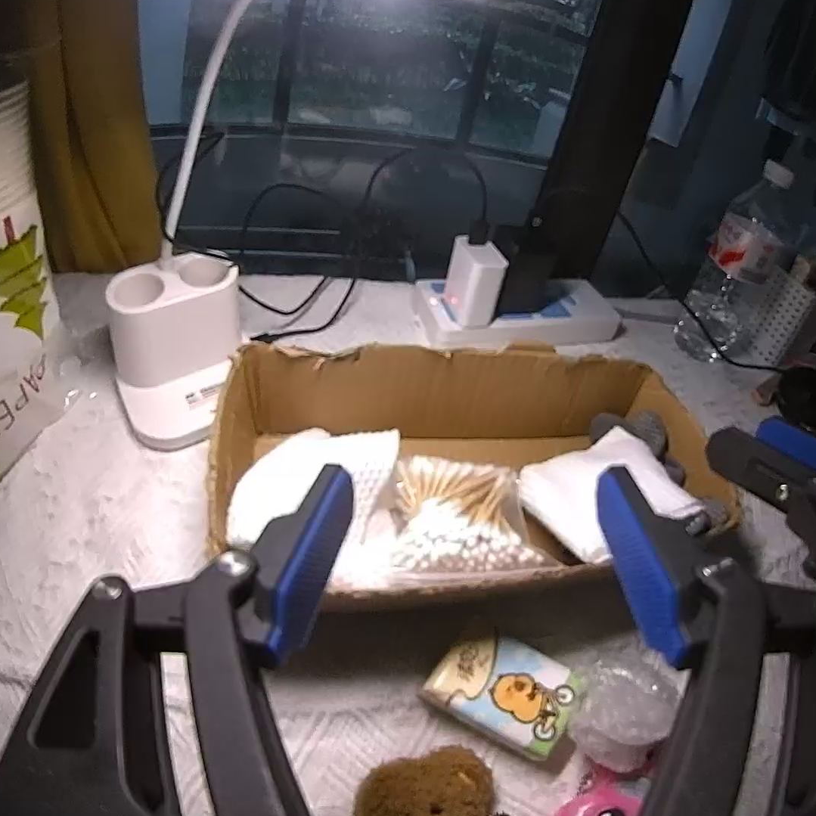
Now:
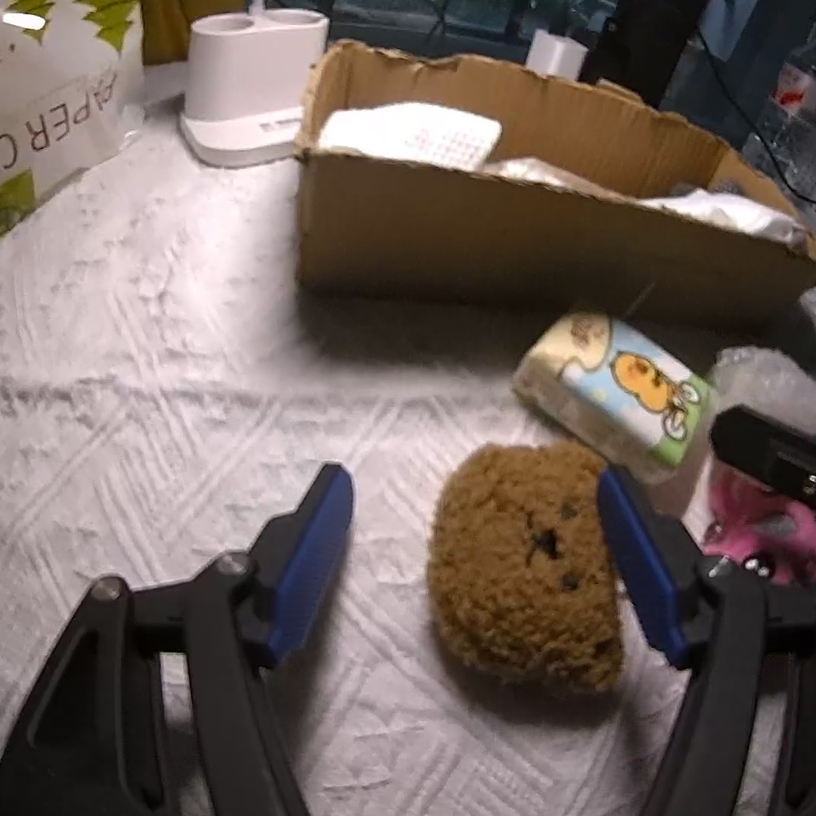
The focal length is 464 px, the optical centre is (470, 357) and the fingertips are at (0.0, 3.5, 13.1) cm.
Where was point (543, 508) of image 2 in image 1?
[416, 811]
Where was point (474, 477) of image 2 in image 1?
[370, 793]
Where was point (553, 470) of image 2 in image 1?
[425, 784]
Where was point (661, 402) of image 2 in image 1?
[534, 712]
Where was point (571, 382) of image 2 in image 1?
[457, 708]
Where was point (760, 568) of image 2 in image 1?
out of view
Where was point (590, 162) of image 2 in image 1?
[504, 419]
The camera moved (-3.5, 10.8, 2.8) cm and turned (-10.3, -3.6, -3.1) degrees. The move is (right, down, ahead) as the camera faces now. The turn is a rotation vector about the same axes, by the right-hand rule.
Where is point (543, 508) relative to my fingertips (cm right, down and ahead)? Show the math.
Match in image 1: (416, 811)
Lens distortion: too large to triangulate
Depth by eye ≈ 11.0 cm
Right of the camera ≈ 1.8 cm
Down from the camera ≈ 3.8 cm
From the fingertips = (right, down, depth) − fingertips = (1.8, 3.8, 11.0) − (0.0, 3.5, 13.1) = (1.8, 0.3, -2.1) cm
Between the fingers? yes
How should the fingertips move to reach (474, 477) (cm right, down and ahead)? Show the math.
Match in image 1: (370, 793)
Lens distortion: too large to triangulate
Depth by eye ≈ 11.6 cm
Right of the camera = (x − centre x) × depth / focal length = (474 − 470) × 11.6 / 464 = 0.1 cm
Down from the camera = (y − centre y) × depth / focal length = (477 − 357) × 11.6 / 464 = 3.0 cm
From the fingertips = (right, down, depth) − fingertips = (0.1, 3.0, 11.6) − (0.0, 3.5, 13.1) = (0.1, -0.5, -1.5) cm
Between the fingers? yes
